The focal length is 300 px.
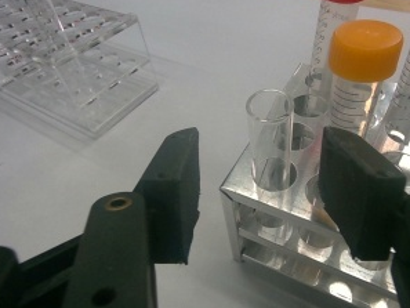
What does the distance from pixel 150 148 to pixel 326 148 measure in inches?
6.93

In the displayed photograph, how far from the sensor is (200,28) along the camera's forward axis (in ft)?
1.24

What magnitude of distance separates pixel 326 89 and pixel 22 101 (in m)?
0.29

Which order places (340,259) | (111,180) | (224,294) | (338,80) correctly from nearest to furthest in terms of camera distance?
1. (338,80)
2. (340,259)
3. (224,294)
4. (111,180)

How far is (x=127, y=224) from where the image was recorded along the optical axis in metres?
0.07

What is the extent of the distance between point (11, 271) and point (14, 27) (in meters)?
0.27

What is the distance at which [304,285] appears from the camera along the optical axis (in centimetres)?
15.8

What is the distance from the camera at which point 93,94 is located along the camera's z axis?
25.0cm

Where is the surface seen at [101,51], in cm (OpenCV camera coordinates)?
(-9.9, -9.9, 30.1)

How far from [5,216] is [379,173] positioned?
23.8 centimetres

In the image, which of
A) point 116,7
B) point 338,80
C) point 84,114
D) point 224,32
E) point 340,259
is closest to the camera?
point 338,80

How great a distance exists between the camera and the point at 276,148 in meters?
0.10

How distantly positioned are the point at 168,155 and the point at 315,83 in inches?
4.05

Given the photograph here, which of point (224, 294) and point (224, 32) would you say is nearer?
point (224, 294)

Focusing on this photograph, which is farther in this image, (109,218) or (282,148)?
(282,148)

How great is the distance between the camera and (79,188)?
22.9 cm

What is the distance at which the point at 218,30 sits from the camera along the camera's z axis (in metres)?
0.37

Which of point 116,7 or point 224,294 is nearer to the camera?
point 224,294

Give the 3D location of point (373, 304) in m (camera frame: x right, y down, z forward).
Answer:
(0.079, 0.071, 0.132)

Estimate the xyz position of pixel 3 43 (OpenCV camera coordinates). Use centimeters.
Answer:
(-15.5, -8.6, 24.9)

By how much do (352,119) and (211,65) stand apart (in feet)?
0.77

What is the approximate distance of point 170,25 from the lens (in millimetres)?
390

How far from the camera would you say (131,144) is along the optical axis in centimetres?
25.3
